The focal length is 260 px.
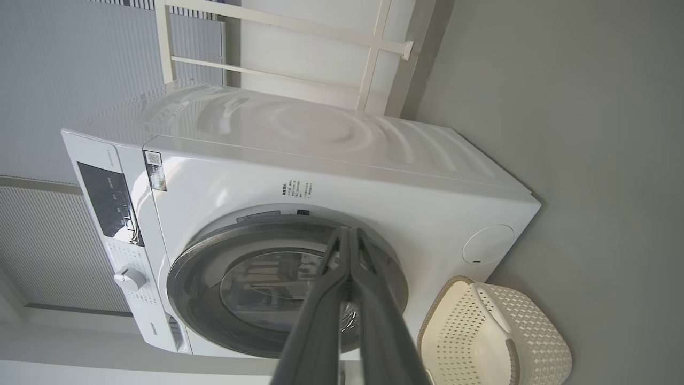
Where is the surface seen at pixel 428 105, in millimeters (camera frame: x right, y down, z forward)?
(321, -313, 943)

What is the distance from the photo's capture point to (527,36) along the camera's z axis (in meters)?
0.547

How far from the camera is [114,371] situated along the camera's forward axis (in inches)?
55.77

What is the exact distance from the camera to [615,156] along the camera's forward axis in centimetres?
36.1

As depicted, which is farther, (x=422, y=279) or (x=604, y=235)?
(x=422, y=279)

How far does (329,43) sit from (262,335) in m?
0.989

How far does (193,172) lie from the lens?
1.232 ft

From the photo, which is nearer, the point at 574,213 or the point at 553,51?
the point at 574,213

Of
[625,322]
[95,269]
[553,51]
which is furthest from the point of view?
[95,269]

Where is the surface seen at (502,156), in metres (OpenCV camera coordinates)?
(0.366, -0.078, 0.585)

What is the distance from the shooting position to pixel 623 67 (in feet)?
1.170

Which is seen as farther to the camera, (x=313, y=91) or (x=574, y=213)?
(x=313, y=91)

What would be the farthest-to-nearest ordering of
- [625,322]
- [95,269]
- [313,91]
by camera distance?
1. [95,269]
2. [313,91]
3. [625,322]

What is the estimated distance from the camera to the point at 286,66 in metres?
1.023

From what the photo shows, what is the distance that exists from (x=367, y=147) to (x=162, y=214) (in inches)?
14.51

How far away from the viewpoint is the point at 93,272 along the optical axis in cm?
156.9

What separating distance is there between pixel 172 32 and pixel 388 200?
3.497ft

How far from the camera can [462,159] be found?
54.5 centimetres

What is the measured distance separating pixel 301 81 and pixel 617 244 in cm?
103.4

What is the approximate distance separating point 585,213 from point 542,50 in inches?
13.16

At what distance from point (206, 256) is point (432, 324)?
0.478 metres

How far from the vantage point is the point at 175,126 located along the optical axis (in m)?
0.421

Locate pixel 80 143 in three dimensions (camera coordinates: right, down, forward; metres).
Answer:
(-0.372, -0.069, 0.359)
